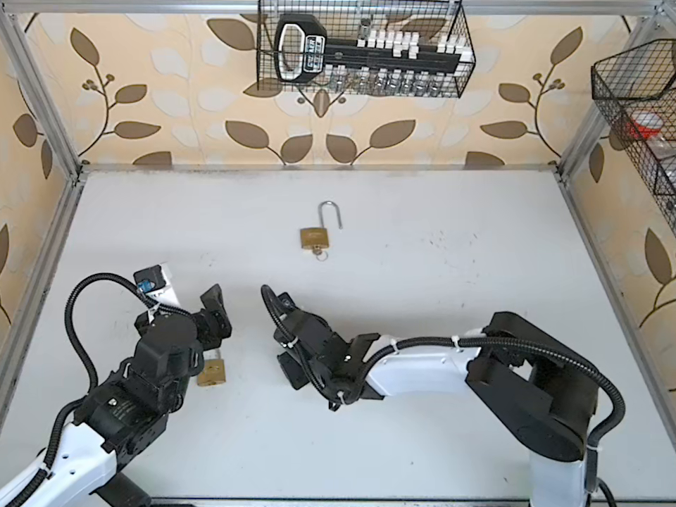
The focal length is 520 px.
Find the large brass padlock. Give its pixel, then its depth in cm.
(311, 236), 108.4 cm
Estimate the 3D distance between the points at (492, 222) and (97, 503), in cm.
90.2
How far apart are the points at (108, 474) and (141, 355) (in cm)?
12.2
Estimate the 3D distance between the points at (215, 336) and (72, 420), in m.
0.21
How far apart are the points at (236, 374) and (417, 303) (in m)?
0.36
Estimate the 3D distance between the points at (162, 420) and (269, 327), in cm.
18.3
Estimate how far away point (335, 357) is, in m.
0.73
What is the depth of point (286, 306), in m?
0.81
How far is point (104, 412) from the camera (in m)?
0.57
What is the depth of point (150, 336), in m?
0.58
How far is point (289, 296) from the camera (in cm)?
84.4
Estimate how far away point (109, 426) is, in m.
0.56
